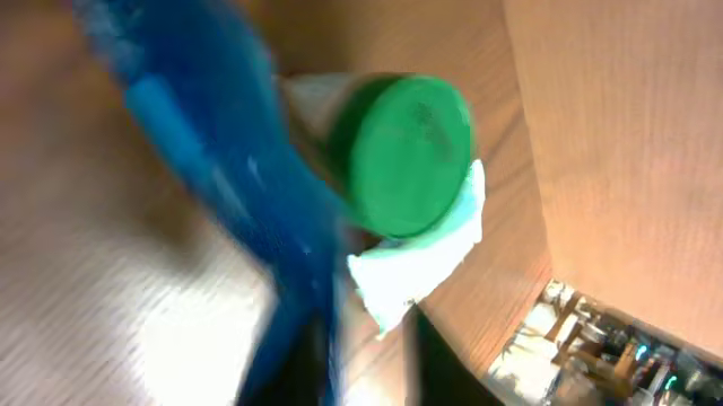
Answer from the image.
Prompt: Lateral offset direction of the green cap at (400, 139) relative to the TCP: left or right?
Response: Right

Prompt: How far away along the pointing direction is the green cap at (400, 139) from the gripper fingertips? (in centimetres)
Response: Approximately 6.6 centimeters

Prompt: How should the TCP move vertically in its camera image, up or down, to point straight at the green cap at (400, 139)?
Response: Up

